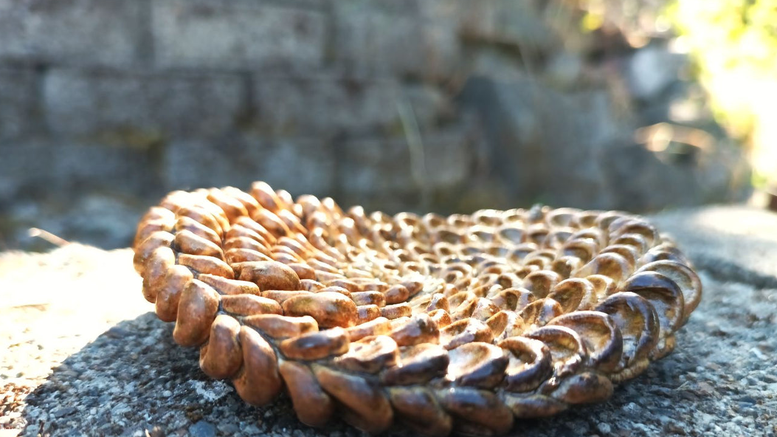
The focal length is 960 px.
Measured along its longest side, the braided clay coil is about 12.0 centimeters.
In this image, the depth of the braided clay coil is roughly 22.3 centimeters.
